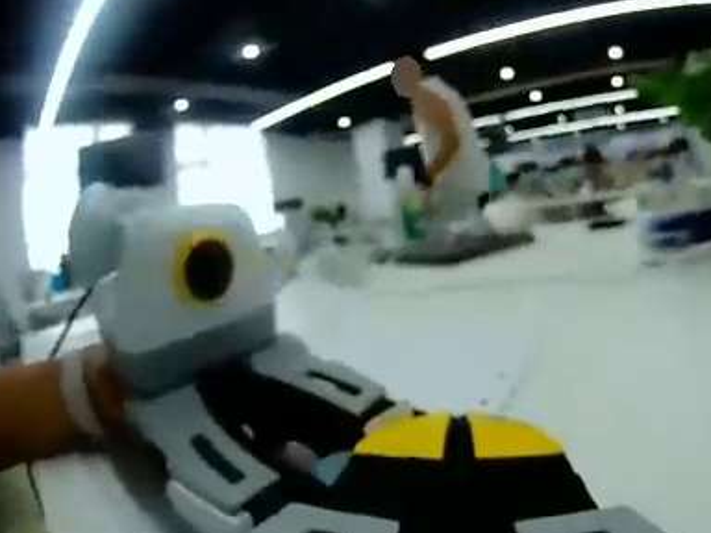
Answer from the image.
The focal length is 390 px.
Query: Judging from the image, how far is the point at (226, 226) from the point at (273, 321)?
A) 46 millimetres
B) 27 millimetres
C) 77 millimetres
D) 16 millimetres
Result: A
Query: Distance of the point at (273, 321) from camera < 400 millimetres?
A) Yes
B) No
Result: A
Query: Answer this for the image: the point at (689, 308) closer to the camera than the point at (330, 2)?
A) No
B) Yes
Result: B
